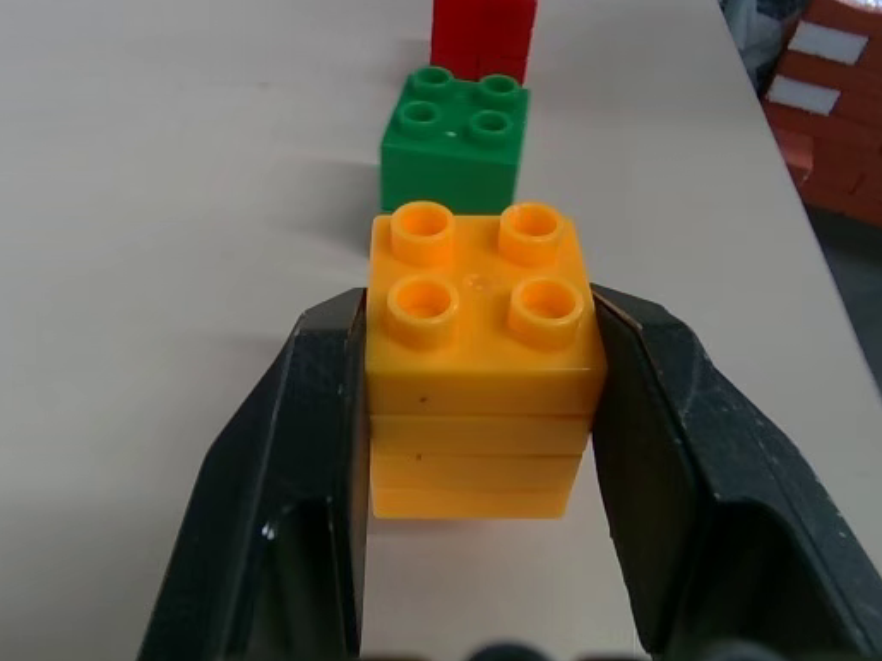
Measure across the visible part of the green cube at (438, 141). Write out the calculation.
True span ≈ 3.0 cm
Endpoints: (384, 134), (520, 152)
Span in pixels = sqrt((520 - 384)^2 + (152 - 134)^2) = 137 px
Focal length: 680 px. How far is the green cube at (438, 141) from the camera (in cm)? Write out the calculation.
Depth = focal length * true span / span in pixels = 680 * 3.0 / 137 = 14.9 cm
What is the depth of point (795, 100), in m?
1.115
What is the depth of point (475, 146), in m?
0.147
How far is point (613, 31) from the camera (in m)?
0.260
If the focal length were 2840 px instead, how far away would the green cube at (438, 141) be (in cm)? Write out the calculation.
Depth = focal length * true span / span in pixels = 2840 * 3.0 / 137 = 62.2 cm
